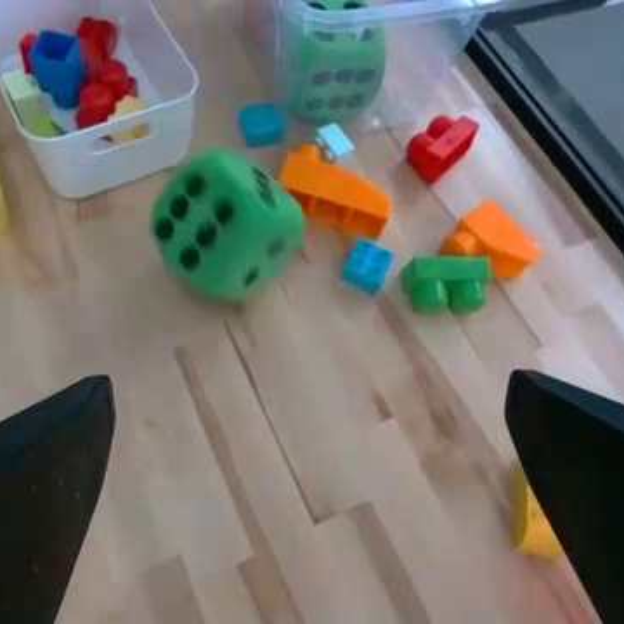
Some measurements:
Is the die located at (226, 217) within 1.8 centimetres of the gripper's line of approach? True or false?
False.
Specify the displacement of the fingertips to the small yellow block located at (538, 543), resolved along the gripper's left-right, up-down and forward-back axes.
16.7 centimetres to the right, 22.3 centimetres down, 19.8 centimetres forward.
Is the white bin located at (87, 165) to the gripper's left or to its right?
Left.
distance from camera to the white bin located at (87, 165)?
About 43.3 centimetres.
In the wrist camera's image, what's the vertical gap between the white bin located at (87, 165) and the gripper's pointing direction?
0.5 centimetres up.
